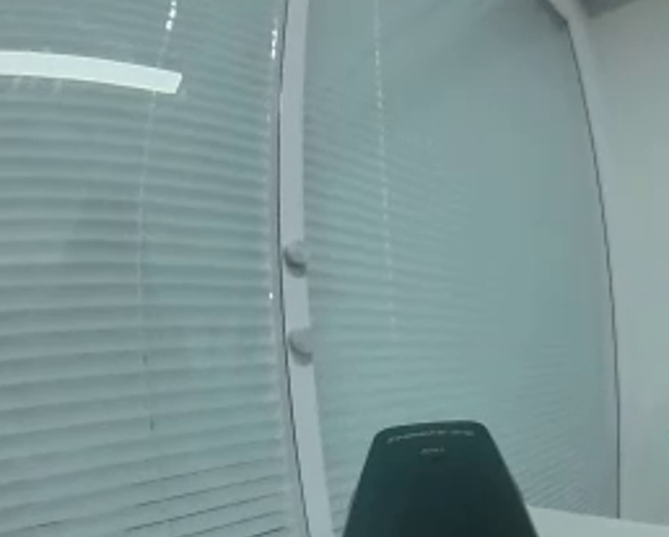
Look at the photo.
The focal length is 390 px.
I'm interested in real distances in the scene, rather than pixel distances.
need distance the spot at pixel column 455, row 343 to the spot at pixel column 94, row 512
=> About 55.0 cm apart.
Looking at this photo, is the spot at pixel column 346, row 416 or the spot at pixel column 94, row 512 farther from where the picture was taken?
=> The more distant is the spot at pixel column 346, row 416.
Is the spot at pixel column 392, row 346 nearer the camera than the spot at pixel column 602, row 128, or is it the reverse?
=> the spot at pixel column 392, row 346
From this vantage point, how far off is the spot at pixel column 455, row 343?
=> Roughly 63.1 cm.
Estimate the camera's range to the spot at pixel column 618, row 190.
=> Maybe 112.6 cm.
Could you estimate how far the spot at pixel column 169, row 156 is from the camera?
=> Maybe 46.8 cm.
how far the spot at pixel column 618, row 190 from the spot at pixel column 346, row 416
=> The distance is about 119.9 cm.
